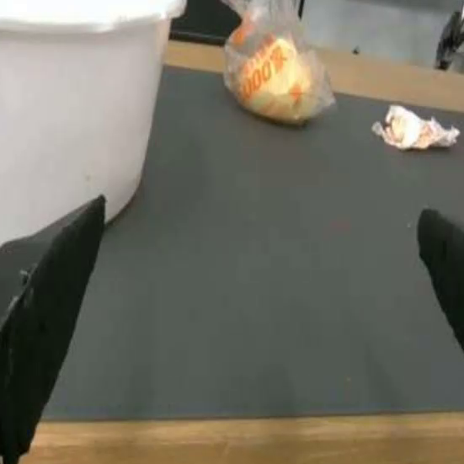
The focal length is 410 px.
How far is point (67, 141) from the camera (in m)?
0.173
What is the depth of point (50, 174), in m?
0.176
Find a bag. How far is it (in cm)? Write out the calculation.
Position in the image: (275, 76)
Endpoints: (226, 61), (300, 23)
Size in pixels = sqrt((300 - 226)^2 + (61 - 23)^2) = 83 px
Physical size: about 7.7 cm
Distance from the camera = focal length * physical size / size in pixels = 410 * 7.7 / 83 = 38.0 cm
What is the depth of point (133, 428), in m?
0.147
